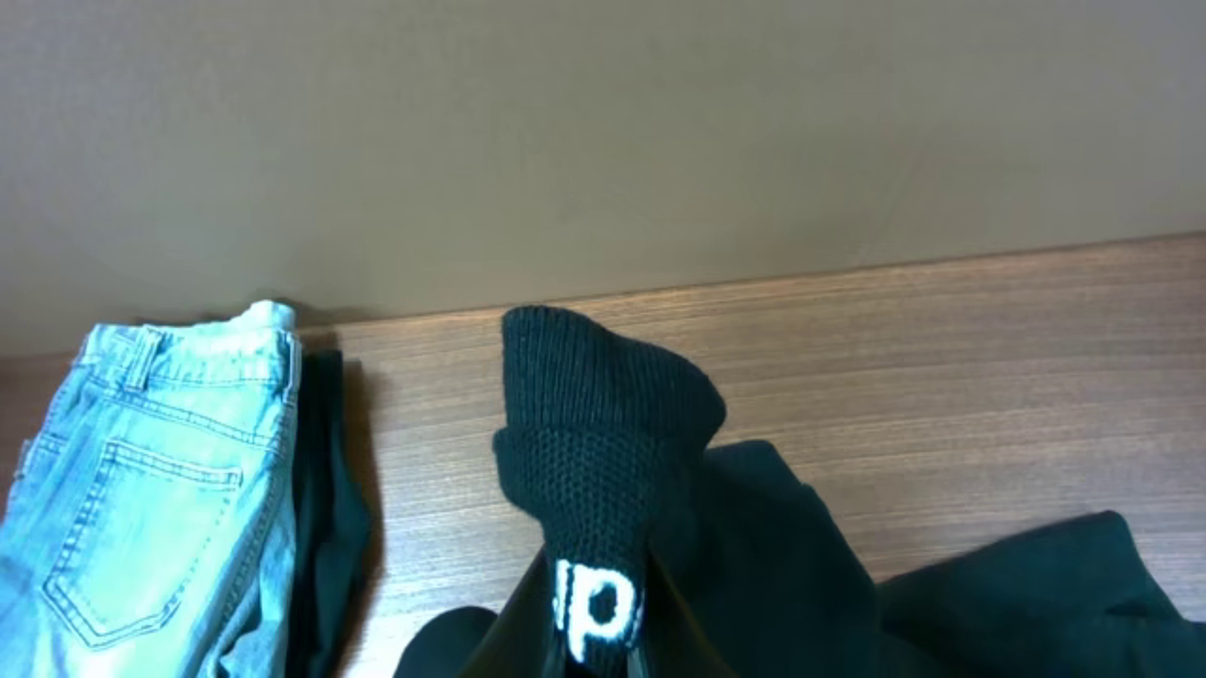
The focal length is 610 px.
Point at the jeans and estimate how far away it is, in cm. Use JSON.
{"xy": [147, 539], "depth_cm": 43.8}
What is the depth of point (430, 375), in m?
0.520
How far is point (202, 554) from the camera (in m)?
0.402
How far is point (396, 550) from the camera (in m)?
0.447
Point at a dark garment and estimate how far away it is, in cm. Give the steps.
Location: (328, 501)
Opposite edges: (297, 513), (368, 516)
Size in pixels = √((368 − 297)² + (516 − 513)²) = 71 px
Actual size ≈ 4.8 cm
Distance from the camera = focal length × actual size / size in pixels = 610 × 4.8 / 71 = 41.2 cm
